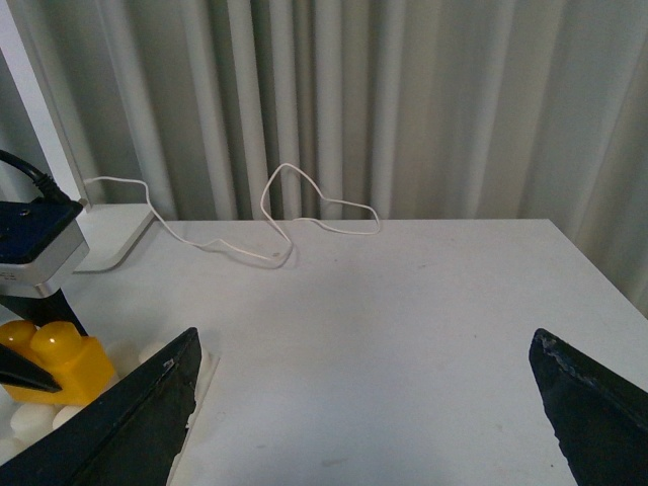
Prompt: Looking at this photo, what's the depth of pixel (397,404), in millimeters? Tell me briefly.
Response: Pixel (397,404) is at a depth of 313 mm.

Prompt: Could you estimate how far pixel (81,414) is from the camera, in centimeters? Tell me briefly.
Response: Pixel (81,414) is at a depth of 6.9 cm.

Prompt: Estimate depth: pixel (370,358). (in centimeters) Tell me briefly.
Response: Along the camera's viewing axis, pixel (370,358) is 35.3 cm out.

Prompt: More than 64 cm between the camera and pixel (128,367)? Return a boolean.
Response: false

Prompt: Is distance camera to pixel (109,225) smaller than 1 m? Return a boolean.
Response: true

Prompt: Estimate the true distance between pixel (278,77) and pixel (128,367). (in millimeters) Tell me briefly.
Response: The vector from pixel (278,77) to pixel (128,367) has a length of 368 mm.

